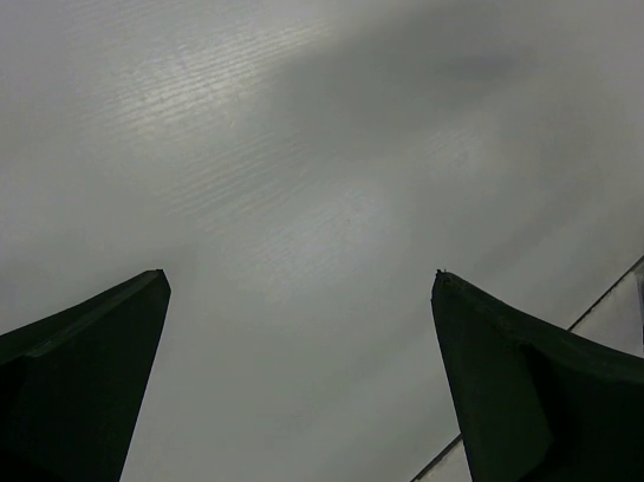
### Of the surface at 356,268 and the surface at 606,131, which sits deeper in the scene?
The surface at 606,131

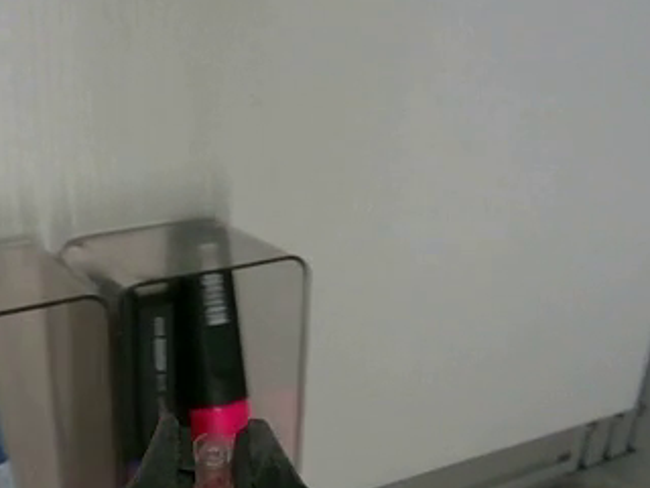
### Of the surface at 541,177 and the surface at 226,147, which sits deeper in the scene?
The surface at 541,177

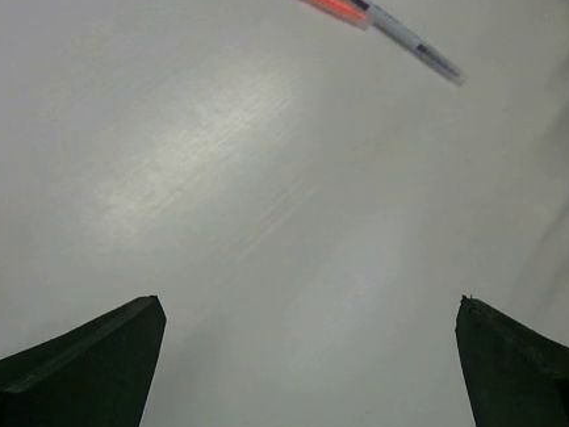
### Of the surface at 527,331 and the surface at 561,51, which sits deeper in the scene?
The surface at 561,51

